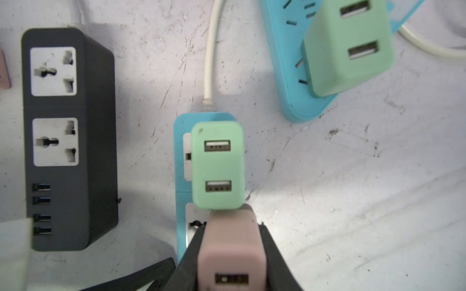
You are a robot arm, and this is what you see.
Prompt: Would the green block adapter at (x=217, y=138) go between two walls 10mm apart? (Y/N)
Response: N

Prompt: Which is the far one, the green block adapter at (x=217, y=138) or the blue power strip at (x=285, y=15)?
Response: blue power strip

